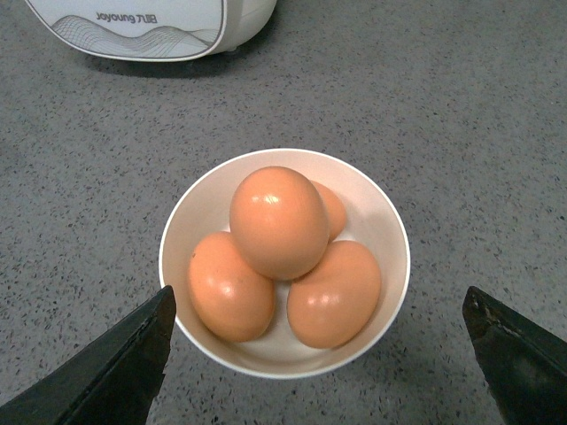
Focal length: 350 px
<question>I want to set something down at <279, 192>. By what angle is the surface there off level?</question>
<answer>~16 degrees</answer>
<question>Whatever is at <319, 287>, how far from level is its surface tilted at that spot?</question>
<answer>~17 degrees</answer>
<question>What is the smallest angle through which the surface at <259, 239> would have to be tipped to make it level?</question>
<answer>~52 degrees</answer>
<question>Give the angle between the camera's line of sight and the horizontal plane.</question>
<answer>~58 degrees</answer>
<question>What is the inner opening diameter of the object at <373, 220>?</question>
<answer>~11.0 cm</answer>
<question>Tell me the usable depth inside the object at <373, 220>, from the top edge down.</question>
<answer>~3.9 cm</answer>
